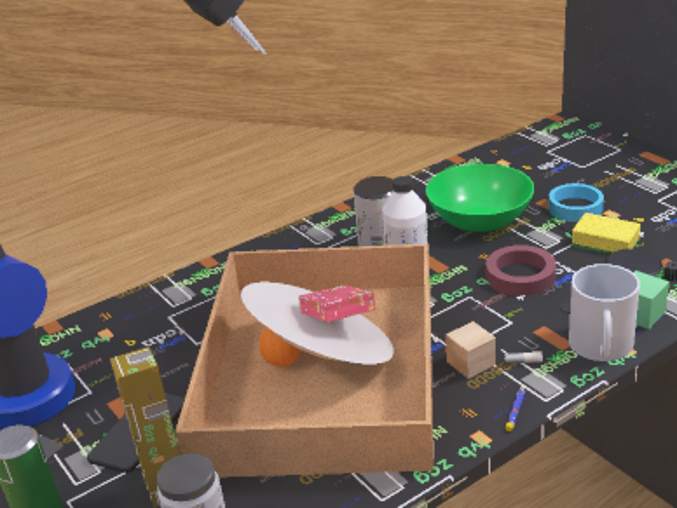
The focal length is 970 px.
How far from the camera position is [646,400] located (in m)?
2.104

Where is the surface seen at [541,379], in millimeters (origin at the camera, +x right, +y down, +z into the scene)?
(271, 167, 1269)

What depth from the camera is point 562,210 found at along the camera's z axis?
63.21 inches

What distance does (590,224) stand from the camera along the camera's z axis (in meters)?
1.531

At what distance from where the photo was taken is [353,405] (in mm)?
1257

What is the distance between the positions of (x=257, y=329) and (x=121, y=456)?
0.297m

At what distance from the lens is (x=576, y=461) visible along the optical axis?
2312 mm

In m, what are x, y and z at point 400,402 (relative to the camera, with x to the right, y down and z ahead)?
(0.081, 0.194, 1.253)

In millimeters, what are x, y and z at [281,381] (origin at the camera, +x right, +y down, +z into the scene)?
(-76, 173, 1314)

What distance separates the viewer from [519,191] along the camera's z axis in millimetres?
1642

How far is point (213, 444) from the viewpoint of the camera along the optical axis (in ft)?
3.755

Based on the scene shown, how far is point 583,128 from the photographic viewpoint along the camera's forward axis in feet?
6.261

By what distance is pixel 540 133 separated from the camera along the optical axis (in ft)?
6.250
